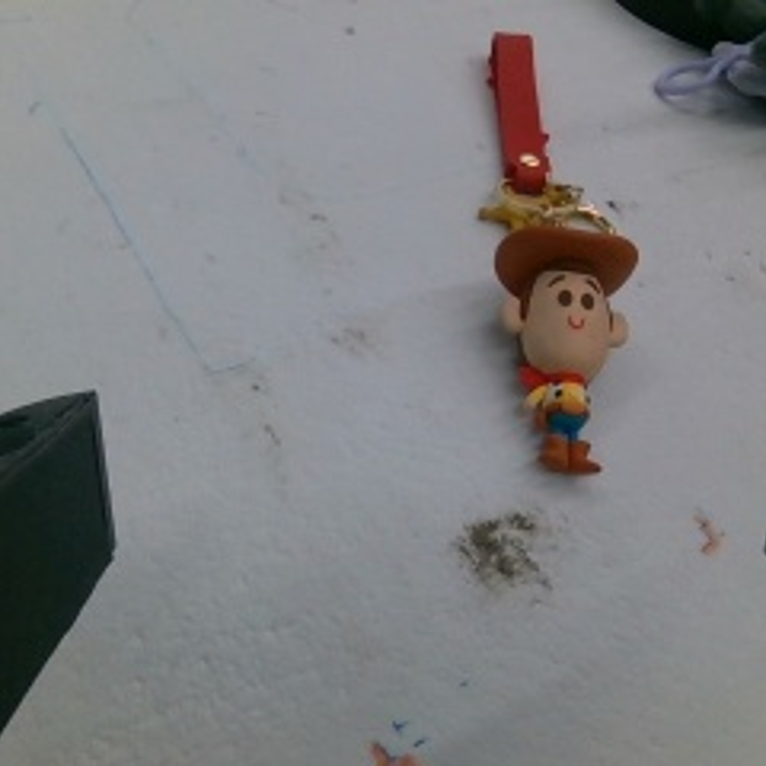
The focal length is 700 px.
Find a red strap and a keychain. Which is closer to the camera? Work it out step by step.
Red strap: pixel (512, 49), depth ≈ 30.6 cm
Keychain: pixel (566, 263), depth ≈ 19.9 cm
Compare the depths: 19.9 < 30.6
Answer: keychain
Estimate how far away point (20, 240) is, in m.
0.210
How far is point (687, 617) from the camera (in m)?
0.162
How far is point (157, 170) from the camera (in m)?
0.240
